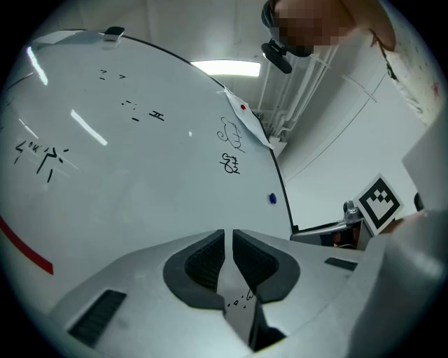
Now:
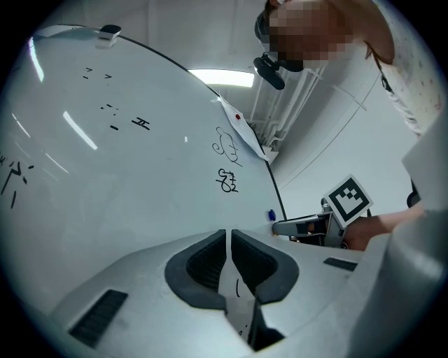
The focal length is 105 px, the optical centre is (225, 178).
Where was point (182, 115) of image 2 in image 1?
[189, 108]
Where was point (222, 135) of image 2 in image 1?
[227, 124]
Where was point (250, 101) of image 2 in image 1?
[258, 91]
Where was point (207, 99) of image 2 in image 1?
[212, 91]
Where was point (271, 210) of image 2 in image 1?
[272, 194]
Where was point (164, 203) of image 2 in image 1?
[176, 177]
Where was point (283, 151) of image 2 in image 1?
[292, 142]
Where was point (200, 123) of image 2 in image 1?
[206, 114]
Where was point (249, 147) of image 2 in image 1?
[253, 136]
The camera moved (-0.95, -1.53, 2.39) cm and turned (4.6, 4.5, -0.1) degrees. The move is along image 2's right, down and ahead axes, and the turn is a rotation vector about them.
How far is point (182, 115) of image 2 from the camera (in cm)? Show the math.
Same point in image 1: (189, 108)
Lens distortion: too large to triangulate
Depth ≈ 16.0 cm
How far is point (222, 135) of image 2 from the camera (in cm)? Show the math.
Same point in image 1: (227, 124)
Lens distortion: small
With the camera's turn undone = (227, 124) rotated by (-4.6, -4.5, 0.1) degrees = (219, 134)
Parallax in x = 219 − 222 = -3 px, too small to triangulate
Depth ≈ 23.9 cm
